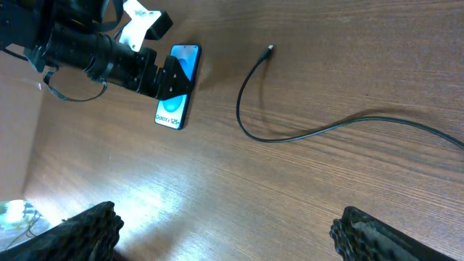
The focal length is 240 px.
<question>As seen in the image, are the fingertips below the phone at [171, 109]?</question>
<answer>Yes.</answer>
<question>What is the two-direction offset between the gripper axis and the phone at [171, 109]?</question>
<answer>Left by 11.2cm, down by 7.8cm.</answer>
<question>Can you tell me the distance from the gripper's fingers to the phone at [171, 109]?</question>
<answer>37.2cm.</answer>
